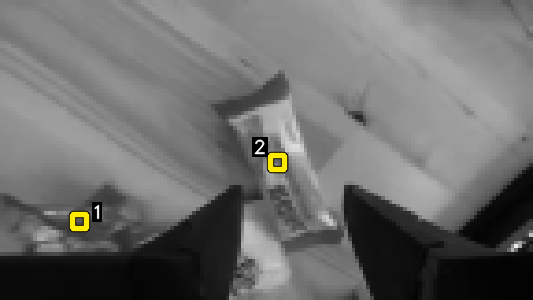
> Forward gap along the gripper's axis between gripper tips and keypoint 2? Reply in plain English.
The axial distance from the jaws to keypoint 2 is 0.5in.
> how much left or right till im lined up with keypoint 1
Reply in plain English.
The lateral move that lines the hand up with keypoint 1 is 4.0in left.
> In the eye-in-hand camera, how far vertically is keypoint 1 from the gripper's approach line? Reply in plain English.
In the wrist camera image, the vertical offset of keypoint 1 from the gripper's pointing line is 0.8in down.
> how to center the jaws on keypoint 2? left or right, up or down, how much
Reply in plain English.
To center keypoint 2 on the tool axis, the gripper moves 0.3in left and 0.3in up.
